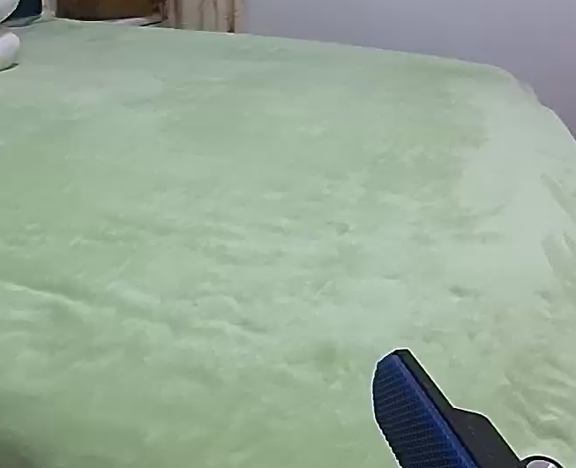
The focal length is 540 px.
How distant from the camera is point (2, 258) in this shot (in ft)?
1.670

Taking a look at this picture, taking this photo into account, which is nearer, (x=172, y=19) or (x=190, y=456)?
(x=190, y=456)

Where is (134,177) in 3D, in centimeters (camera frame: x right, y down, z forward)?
(-20.9, -7.8, 72.2)

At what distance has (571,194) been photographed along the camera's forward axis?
78.2 cm

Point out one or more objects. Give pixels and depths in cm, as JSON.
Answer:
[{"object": "bed", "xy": [167, 216], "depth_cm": 62.6}, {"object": "green bedspread", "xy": [255, 260], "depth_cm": 55.6}]

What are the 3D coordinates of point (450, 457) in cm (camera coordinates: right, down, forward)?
(3.0, 3.9, 8.7)

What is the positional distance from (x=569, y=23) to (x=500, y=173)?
1.751 m

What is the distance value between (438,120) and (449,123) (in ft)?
0.077

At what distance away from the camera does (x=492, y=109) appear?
1190mm

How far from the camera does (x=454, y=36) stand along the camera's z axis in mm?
2272

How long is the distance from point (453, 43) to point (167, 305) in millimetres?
2212

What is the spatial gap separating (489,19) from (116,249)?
2.195 meters

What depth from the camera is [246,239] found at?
1.944 ft

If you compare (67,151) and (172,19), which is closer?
(67,151)

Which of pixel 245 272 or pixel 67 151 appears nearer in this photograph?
pixel 245 272

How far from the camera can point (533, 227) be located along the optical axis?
26.28 inches

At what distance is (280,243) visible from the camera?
0.590 metres

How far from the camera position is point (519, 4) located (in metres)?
2.112
